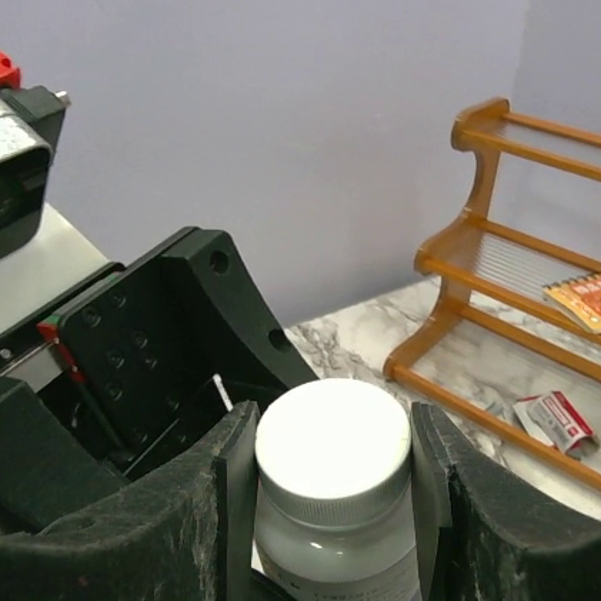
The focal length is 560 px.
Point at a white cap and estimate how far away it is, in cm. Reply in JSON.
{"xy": [333, 438], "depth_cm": 13.7}
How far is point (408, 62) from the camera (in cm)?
70.2
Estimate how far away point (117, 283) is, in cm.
16.2
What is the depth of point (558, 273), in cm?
63.2
